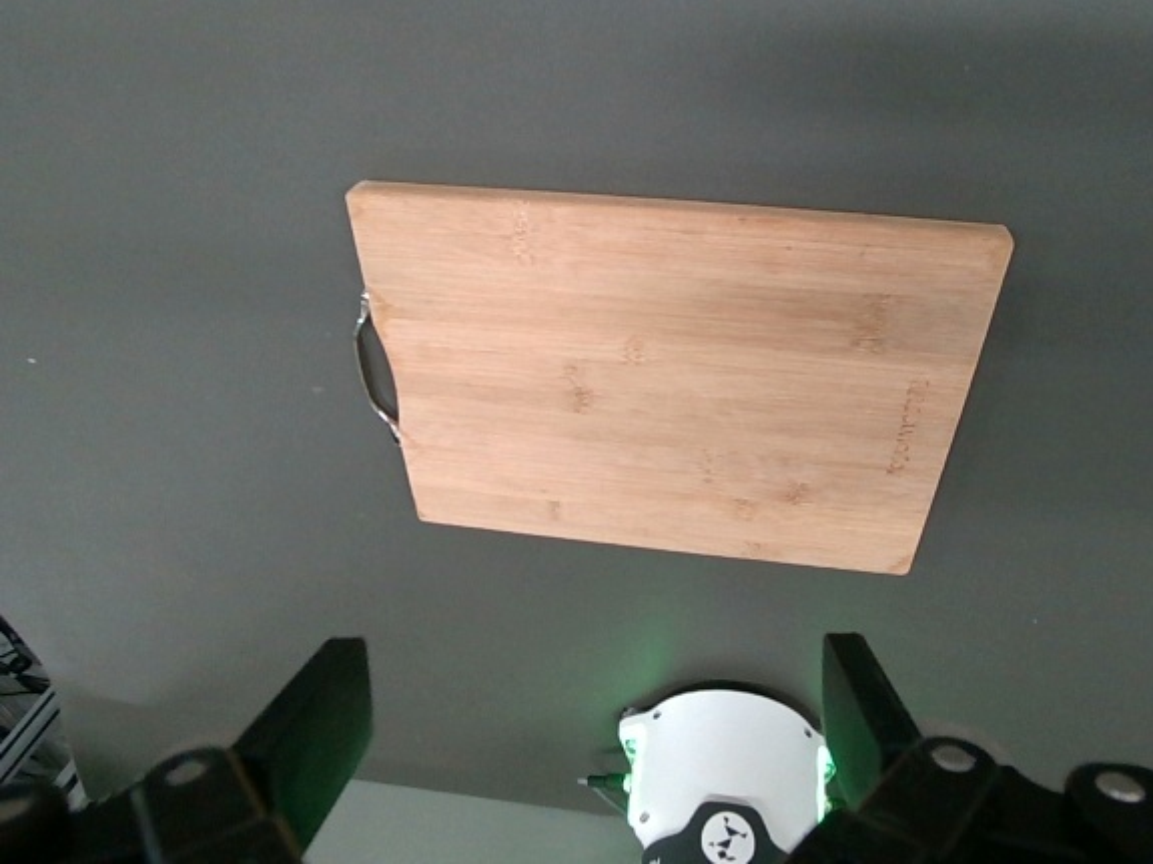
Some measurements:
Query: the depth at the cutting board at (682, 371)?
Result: approximately 16.9 in
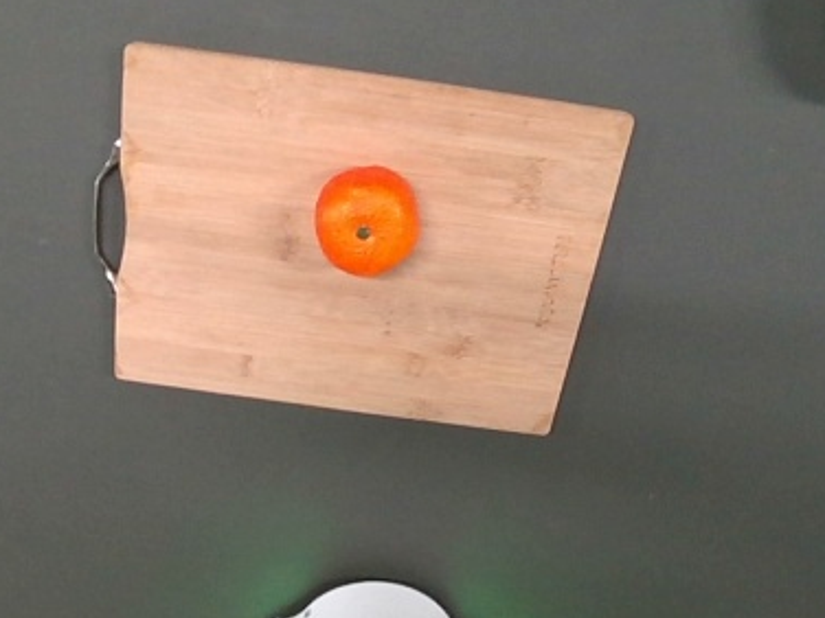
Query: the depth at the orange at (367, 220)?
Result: approximately 20.6 in
